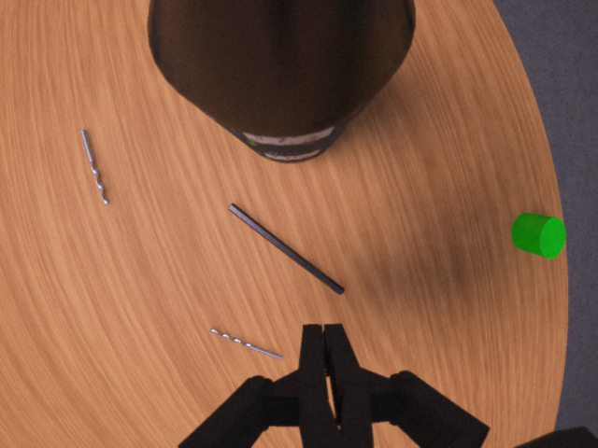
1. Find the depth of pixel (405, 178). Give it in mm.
174
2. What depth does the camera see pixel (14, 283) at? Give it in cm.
18.2
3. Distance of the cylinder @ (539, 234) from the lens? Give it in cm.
14.9
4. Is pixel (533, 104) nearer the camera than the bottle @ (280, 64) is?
no
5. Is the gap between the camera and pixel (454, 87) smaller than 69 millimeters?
no
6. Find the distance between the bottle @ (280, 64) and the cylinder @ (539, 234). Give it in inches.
7.3
